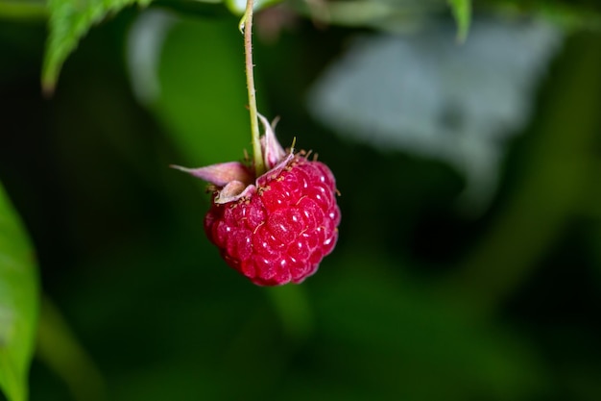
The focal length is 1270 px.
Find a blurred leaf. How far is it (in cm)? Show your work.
Position in the image: (440, 94)
Edges: (309, 106), (536, 85)
Span in pixels = sqrt((536 - 309)^2 + (106 - 85)^2) = 228 px
Real span ≈ 4.4 cm
Depth = focal length * real span / span in pixels = 1270 * 4.4 / 228 = 24.5 cm
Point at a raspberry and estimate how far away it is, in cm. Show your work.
Position in the image: (273, 214)
Edges: (236, 162), (311, 274)
Span in pixels = sqrt((311 - 236)^2 + (274 - 162)^2) = 135 px
Real span ≈ 1.6 cm
Depth = focal length * real span / span in pixels = 1270 * 1.6 / 135 = 15.1 cm
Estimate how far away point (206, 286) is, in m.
0.289
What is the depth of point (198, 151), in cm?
21.8
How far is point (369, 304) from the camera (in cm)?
28.3
